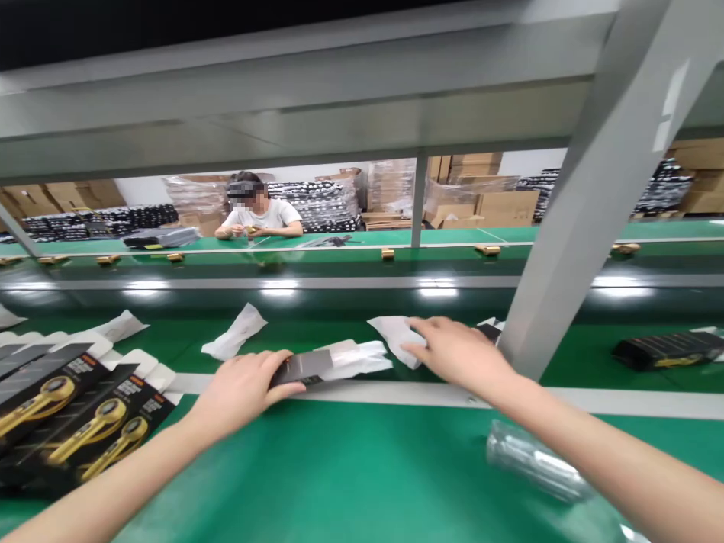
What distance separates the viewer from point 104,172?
34.53 inches

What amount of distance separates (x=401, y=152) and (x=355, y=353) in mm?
938

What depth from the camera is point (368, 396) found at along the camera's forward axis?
333mm

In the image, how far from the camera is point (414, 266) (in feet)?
3.956

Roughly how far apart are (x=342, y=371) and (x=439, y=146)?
0.909 meters

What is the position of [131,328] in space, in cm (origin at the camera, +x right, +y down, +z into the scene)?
(-51.5, 16.9, 50.5)

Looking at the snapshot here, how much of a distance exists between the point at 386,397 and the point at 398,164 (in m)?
5.343

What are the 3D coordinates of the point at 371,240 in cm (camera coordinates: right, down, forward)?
(4.3, -20.2, 119.4)

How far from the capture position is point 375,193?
473.5 cm

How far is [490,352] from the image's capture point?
264 mm

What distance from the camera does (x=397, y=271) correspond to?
49.69 inches

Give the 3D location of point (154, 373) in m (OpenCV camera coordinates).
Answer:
(-0.324, 0.213, 0.359)

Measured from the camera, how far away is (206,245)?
1.326m

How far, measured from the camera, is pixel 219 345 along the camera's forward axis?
0.417 m

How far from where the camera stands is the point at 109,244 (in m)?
1.204
